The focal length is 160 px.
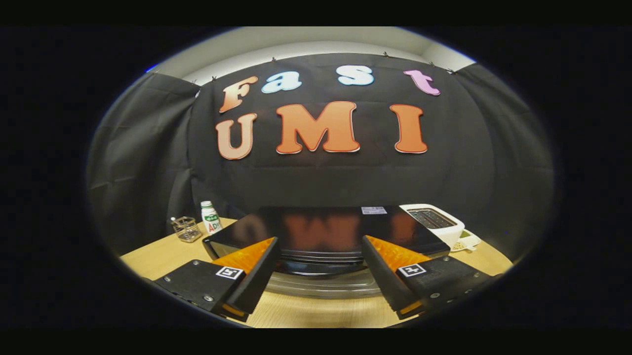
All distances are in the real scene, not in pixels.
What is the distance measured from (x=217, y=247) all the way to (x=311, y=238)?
6.35 inches

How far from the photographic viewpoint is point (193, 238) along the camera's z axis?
0.52 m

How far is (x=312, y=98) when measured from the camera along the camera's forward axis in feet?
2.31

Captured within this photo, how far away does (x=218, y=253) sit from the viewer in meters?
0.21

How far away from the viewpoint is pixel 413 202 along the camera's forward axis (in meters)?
0.73

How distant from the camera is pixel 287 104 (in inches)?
29.11

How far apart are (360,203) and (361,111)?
0.52 m

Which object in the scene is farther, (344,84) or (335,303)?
(344,84)

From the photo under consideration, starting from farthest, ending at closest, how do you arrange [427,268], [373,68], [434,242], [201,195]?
[201,195] → [373,68] → [434,242] → [427,268]

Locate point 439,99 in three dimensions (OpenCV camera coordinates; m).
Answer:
(0.639, -0.525, 0.570)

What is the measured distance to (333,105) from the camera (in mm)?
693

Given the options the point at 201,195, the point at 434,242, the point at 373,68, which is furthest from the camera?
the point at 201,195

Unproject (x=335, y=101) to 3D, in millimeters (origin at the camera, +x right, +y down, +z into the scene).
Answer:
(74, -456, 685)

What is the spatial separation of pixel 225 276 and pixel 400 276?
100mm

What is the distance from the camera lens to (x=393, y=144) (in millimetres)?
688

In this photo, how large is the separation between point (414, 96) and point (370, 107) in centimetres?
27.2

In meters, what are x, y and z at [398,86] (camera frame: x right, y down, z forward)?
(0.394, -0.570, 0.606)

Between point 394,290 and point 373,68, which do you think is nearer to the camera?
point 394,290

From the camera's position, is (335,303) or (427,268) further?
(335,303)

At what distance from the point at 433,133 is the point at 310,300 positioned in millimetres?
895

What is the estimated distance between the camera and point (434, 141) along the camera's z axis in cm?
63.8

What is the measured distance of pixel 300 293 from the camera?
239mm

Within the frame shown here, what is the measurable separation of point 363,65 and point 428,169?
711mm
